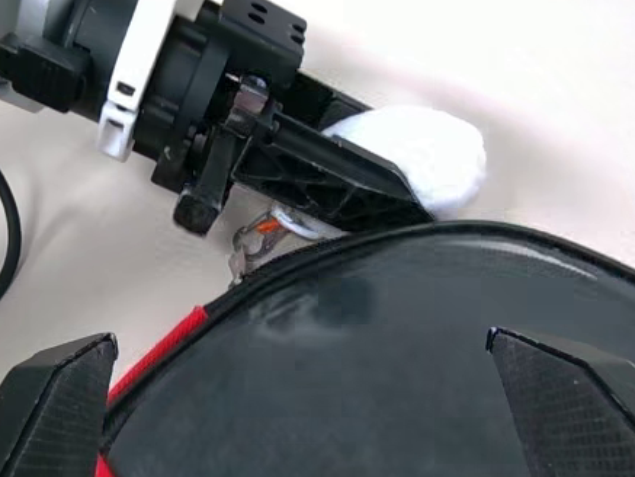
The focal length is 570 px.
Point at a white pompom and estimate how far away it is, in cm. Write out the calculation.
Position in the image: (438, 149)
Endpoints: (374, 111), (477, 188)
Size in pixels = √((477 − 374)² + (188 − 111)²) = 129 px
Actual size ≈ 4.6 cm
Distance from the camera = focal length × actual size / size in pixels = 570 × 4.6 / 129 = 20.3 cm
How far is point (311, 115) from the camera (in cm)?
22.6
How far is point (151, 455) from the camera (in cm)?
16.5
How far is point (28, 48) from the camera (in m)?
0.164
